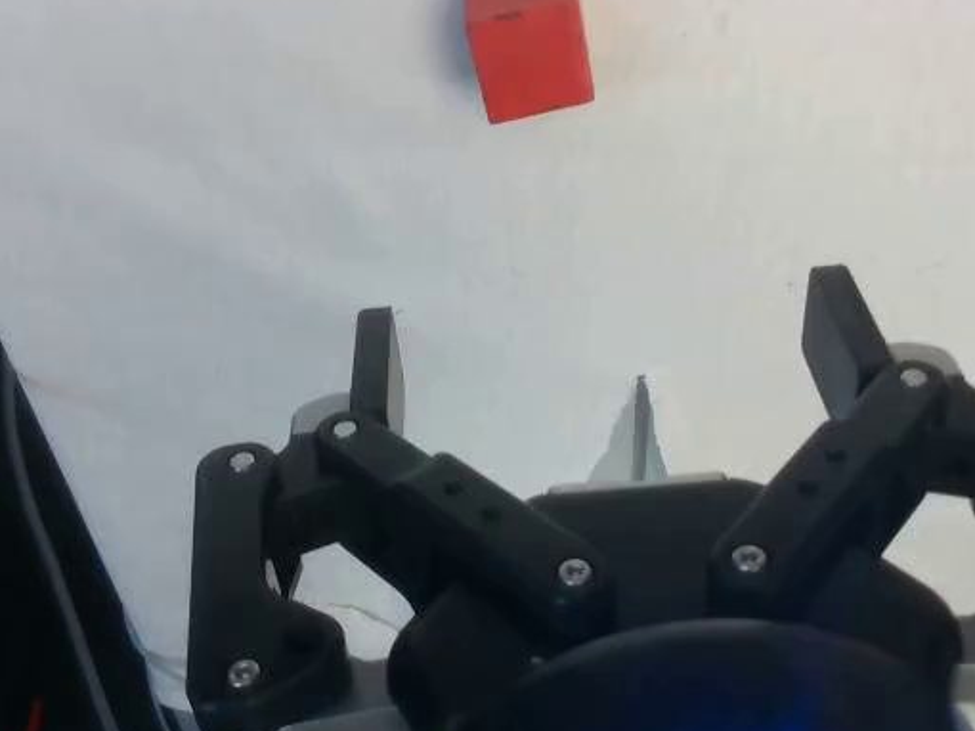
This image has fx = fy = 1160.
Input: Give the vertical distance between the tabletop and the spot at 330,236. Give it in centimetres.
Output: 0.0
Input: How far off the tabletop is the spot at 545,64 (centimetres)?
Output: 4.9
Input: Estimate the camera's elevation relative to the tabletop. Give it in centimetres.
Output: 52.2
